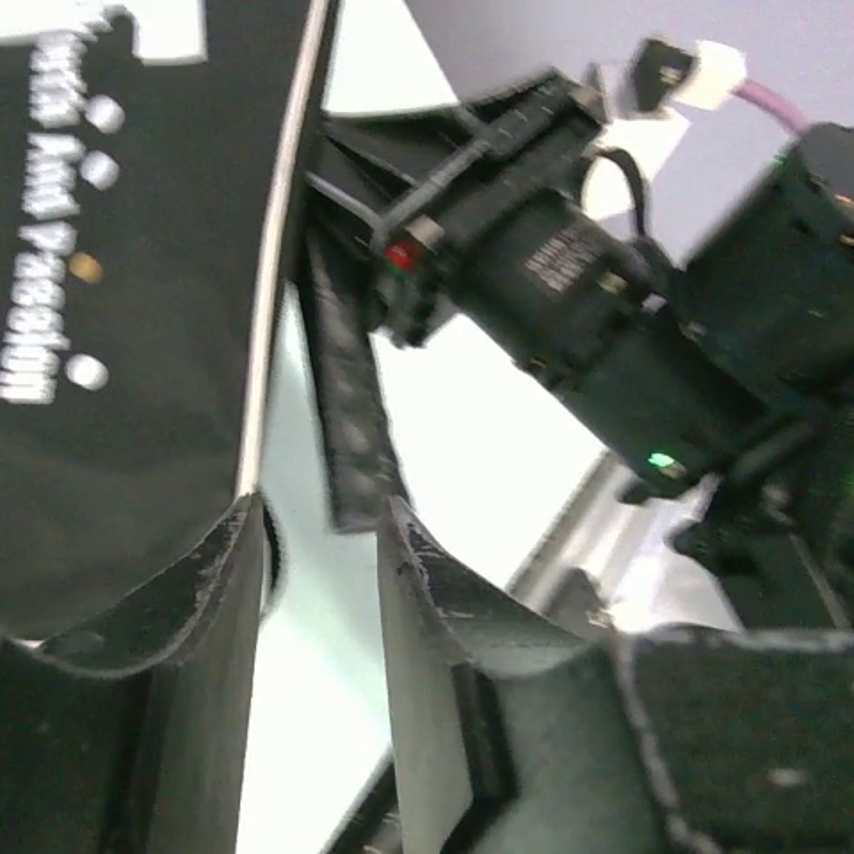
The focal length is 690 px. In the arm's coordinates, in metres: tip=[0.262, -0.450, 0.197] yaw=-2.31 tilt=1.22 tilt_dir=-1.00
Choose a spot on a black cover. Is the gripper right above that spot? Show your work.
Black cover: pixel (72, 488)
Where the gripper would land: (147, 541)
Gap right in the image: about -0.024 m
Gap up in the image: about 0.019 m
Image right, in the arm's axes = (cos(yaw), sin(yaw)) = (cos(-2.31), sin(-2.31)) = (-0.674, -0.739)
Image up, in the arm's axes = (-sin(yaw), cos(yaw)) = (0.739, -0.674)
Move = gap right * image right + gap up * image up = -0.024 * (-0.674, -0.739) + 0.019 * (0.739, -0.674) = (0.030, 0.005) m
Target = tip + move = (0.262, -0.450) + (0.030, 0.005) = (0.292, -0.445) m
Distance to move = sqrt(0.030^2 + 0.005^2) = 0.030 m
Lined up (within 0.02 m)? 0.030 >= 0.02, so no
